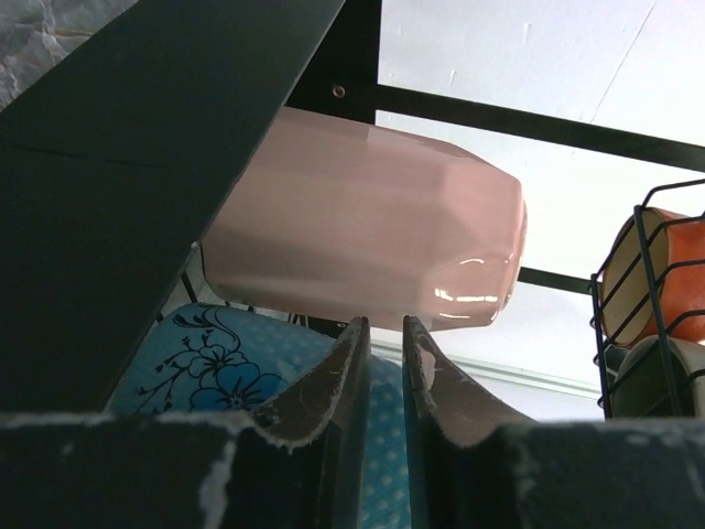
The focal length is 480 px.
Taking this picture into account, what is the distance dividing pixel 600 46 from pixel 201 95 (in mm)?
383

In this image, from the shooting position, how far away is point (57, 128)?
8.5 cm

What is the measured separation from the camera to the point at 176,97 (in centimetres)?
9.0

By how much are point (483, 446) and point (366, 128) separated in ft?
0.526

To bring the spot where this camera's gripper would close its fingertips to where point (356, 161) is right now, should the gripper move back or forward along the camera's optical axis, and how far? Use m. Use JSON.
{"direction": "forward", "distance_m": 0.022}

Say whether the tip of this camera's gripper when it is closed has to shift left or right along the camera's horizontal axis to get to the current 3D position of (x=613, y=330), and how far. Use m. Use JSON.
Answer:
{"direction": "right", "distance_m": 0.114}

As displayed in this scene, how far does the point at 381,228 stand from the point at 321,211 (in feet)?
0.071

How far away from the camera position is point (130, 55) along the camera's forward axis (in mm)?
97

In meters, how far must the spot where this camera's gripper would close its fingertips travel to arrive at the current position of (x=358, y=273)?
0.025

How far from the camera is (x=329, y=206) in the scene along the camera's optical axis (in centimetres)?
16.5

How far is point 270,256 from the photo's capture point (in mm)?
170

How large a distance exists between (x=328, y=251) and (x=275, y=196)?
0.026 m

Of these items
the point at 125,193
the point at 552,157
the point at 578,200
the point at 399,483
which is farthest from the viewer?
the point at 578,200

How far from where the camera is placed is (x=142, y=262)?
0.071m

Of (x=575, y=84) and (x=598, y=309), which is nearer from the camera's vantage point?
(x=598, y=309)

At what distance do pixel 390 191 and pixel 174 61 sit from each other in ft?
0.279

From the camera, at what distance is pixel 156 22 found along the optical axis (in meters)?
0.103

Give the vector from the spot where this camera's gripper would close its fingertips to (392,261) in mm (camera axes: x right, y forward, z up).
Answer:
(4, 13, 20)

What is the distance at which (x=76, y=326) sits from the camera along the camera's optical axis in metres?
0.066

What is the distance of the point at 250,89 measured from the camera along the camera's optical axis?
9.2 centimetres

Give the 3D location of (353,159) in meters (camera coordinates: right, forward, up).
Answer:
(0.001, 0.171, 0.038)

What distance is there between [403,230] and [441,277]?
0.020 meters

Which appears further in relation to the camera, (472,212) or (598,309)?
(598,309)

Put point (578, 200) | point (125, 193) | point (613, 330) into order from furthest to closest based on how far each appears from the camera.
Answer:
1. point (578, 200)
2. point (613, 330)
3. point (125, 193)

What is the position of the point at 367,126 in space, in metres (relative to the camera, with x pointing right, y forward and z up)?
(0.006, 0.182, 0.053)

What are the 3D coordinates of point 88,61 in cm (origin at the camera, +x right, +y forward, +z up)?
(-5.1, 9.6, 3.9)

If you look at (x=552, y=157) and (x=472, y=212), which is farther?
(x=552, y=157)
